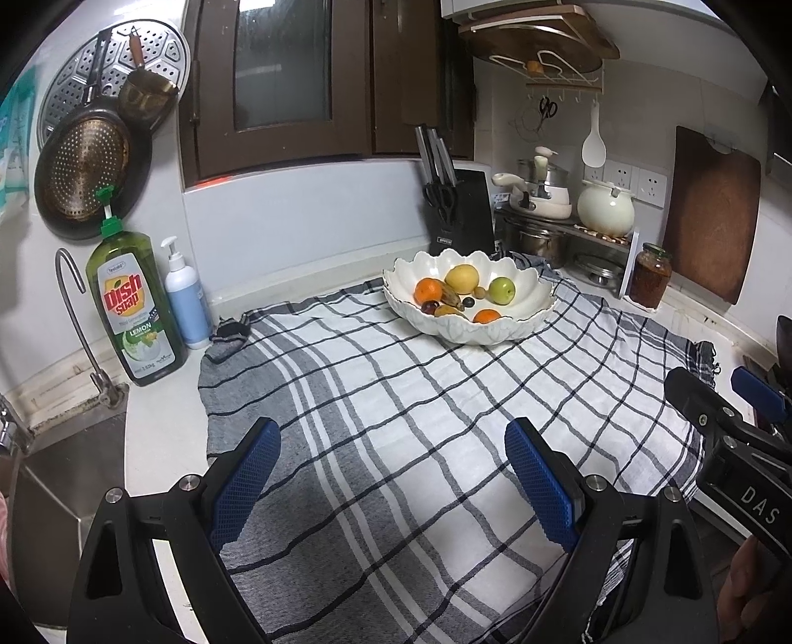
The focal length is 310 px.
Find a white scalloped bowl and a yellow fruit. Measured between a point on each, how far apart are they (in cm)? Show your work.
White scalloped bowl: at (535, 297), depth ≈ 48.8 cm
Yellow fruit: at (462, 279), depth ≈ 53.4 cm
Gap in the image plane ≈ 12.9 cm
Depth gap = 53.4 - 48.8 = 4.6 cm
Distance = √(gap in the image plane² + depth gap²) = √(12.9² + 4.6²) = 13.7 cm
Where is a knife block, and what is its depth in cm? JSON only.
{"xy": [458, 213], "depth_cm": 59.9}
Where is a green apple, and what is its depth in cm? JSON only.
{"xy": [503, 290], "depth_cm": 50.5}
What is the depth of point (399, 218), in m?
0.659
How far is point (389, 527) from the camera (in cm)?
21.7
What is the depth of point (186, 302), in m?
0.390
